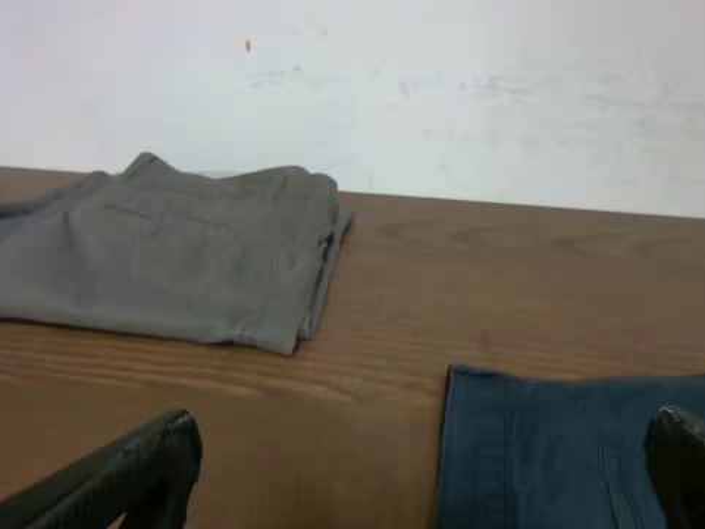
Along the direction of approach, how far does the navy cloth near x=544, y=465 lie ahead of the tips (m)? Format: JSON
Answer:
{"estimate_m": 0.132}
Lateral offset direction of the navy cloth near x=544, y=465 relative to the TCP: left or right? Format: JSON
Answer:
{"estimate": "right"}
